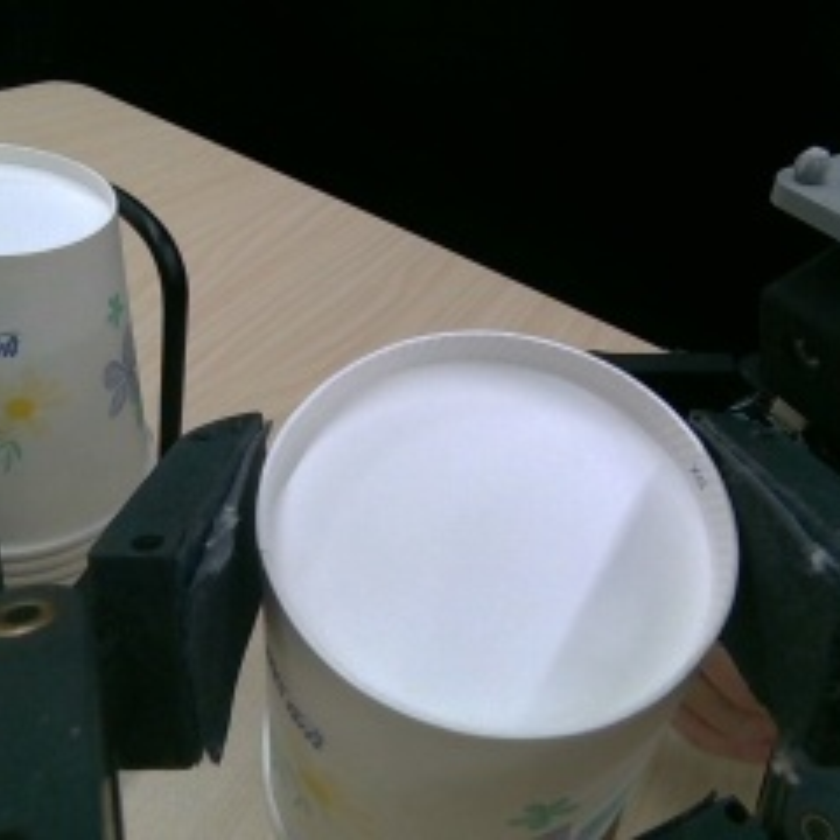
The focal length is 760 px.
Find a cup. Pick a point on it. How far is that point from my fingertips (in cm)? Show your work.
Where the fingertips would meet: at (467, 470), depth ≈ 11.4 cm
Cup: at (498, 533), depth ≈ 8.4 cm
Forward = object depth − fingertip depth = 8.4 − 11.4 = -3.0 cm
Right of the fingertips ≈ 0.1 cm
Down from the fingertips ≈ 0.5 cm
Straight-line distance = √(forward² + right² + down²) = √((-3.0)² + 0.1² + 0.5²) = 3.0 cm
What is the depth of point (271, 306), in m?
0.415
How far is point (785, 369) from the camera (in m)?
0.149
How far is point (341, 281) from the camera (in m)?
0.454
